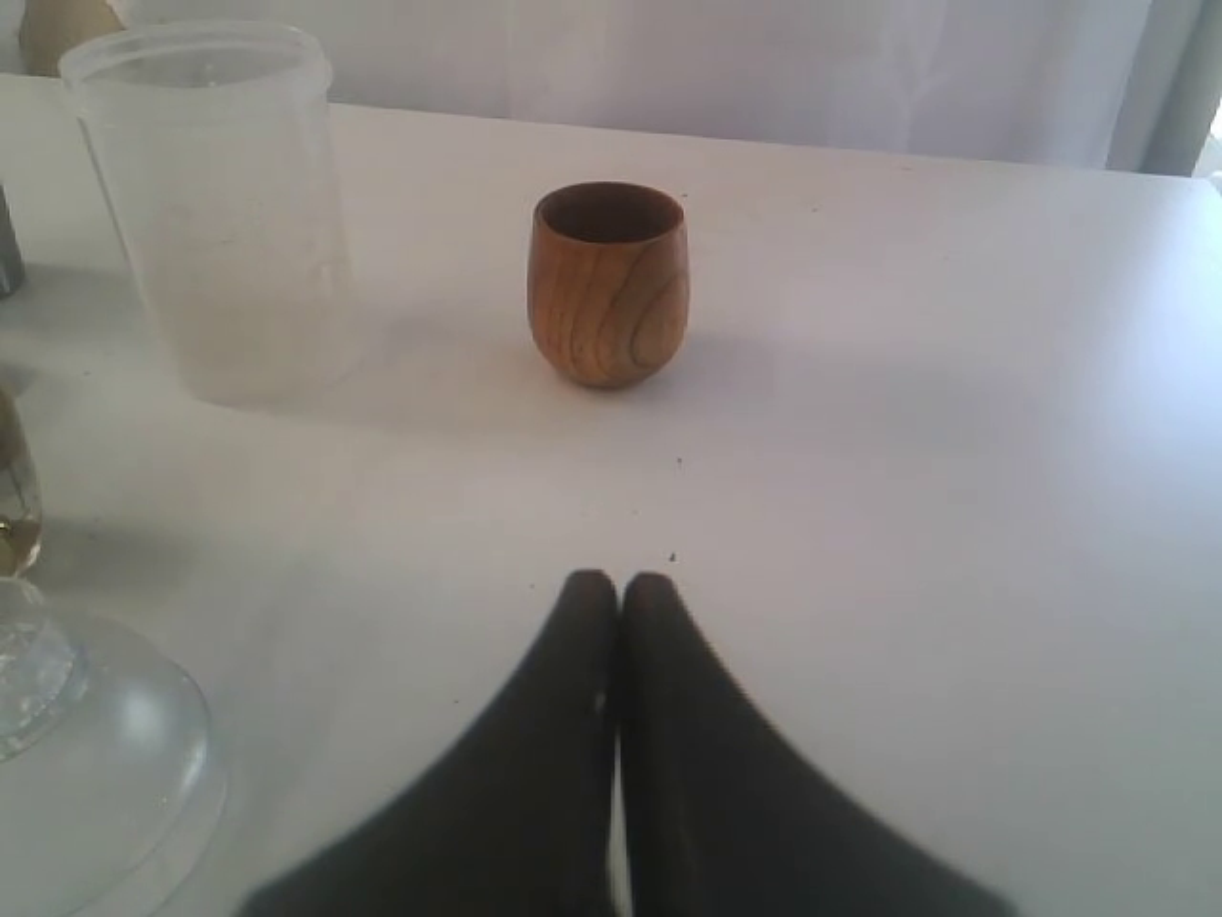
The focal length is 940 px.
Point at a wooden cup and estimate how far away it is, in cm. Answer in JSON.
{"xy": [608, 285], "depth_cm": 39.5}
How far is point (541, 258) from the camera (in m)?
0.407
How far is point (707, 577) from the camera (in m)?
0.346
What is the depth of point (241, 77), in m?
0.410
